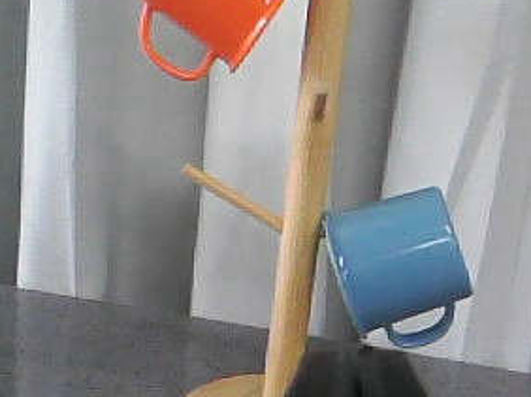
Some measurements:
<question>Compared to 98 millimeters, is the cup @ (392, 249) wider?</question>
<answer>no</answer>
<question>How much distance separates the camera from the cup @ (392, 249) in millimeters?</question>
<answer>The camera is 492 millimeters from the cup @ (392, 249).</answer>
